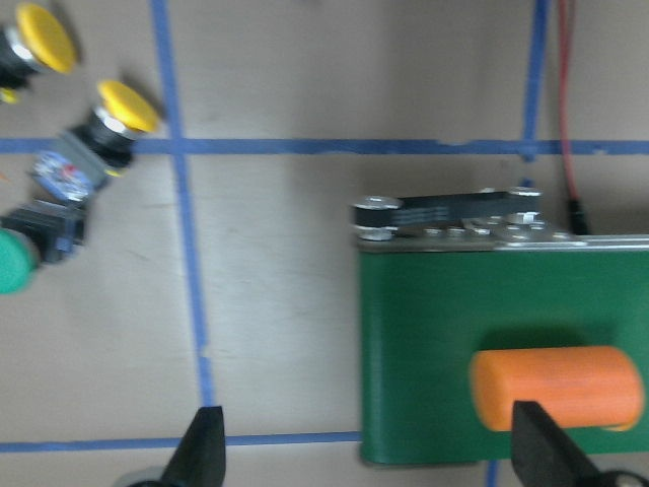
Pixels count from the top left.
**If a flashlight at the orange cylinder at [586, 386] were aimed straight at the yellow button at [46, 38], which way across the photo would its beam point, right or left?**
left

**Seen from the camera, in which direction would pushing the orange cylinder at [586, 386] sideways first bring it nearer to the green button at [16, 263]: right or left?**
left

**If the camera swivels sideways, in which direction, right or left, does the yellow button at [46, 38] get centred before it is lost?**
left

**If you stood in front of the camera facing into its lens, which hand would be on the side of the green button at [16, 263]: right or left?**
right

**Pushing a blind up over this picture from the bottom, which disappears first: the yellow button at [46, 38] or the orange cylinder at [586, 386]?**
the orange cylinder

